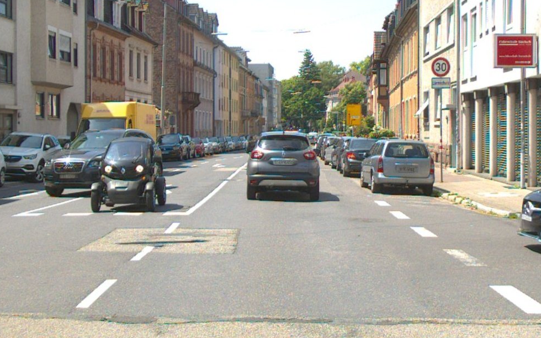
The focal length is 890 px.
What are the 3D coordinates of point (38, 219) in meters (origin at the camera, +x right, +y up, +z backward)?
(-4.21, -0.88, -16.35)

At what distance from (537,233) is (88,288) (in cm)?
648

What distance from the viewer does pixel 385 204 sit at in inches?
792

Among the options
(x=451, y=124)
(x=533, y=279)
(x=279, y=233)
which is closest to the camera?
(x=533, y=279)

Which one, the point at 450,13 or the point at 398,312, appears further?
the point at 450,13

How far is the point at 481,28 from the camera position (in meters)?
29.1

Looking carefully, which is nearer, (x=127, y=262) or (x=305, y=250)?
(x=127, y=262)

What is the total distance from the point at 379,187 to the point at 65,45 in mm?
25945

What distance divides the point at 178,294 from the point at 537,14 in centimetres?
1581

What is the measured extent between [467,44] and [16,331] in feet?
86.5

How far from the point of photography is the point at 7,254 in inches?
454

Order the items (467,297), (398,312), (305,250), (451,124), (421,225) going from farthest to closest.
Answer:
(451,124), (421,225), (305,250), (467,297), (398,312)

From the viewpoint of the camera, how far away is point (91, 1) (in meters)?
52.4

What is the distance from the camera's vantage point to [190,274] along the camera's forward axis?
399 inches

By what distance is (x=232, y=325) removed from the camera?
729 cm

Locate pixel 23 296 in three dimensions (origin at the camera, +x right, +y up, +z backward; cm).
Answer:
(-229, -113, -838)

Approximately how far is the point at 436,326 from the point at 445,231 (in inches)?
294

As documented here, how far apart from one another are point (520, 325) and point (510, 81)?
1843 cm

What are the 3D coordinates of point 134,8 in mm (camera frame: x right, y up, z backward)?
(-9755, 10994, -63980)

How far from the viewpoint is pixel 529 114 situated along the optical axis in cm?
2291

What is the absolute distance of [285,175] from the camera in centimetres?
2048

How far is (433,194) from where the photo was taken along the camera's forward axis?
2461 centimetres
